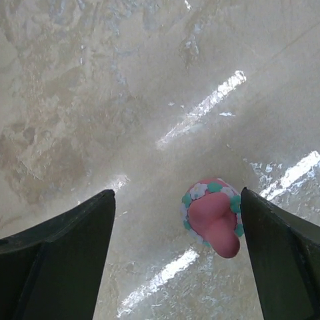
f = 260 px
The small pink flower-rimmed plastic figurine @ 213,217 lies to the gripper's right.
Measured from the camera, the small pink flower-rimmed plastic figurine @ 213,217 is 0.146 meters away.
